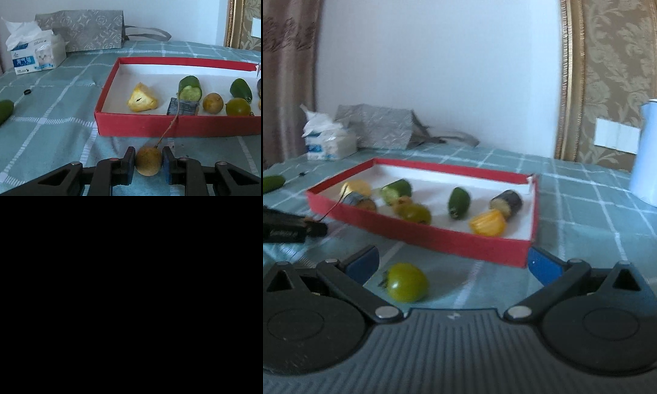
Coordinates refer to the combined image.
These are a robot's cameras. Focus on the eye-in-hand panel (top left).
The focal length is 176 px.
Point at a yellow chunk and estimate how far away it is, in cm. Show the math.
Position in the image: (142, 101)
Opposite edges: (130, 109), (150, 93)
Span in pixels = sqrt((150 - 130)^2 + (109 - 93)^2) = 26 px
Physical span: about 3.3 cm
Distance from the camera = focal length * physical span / span in pixels = 176 * 3.3 / 26 = 22.3 cm
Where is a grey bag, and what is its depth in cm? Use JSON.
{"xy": [87, 31], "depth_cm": 45.8}
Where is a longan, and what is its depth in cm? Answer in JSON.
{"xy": [148, 161], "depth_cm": 13.2}
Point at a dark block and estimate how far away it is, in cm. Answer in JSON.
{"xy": [182, 106], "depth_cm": 18.7}
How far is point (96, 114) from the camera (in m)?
0.176
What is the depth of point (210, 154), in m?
0.176
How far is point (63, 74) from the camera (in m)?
0.350
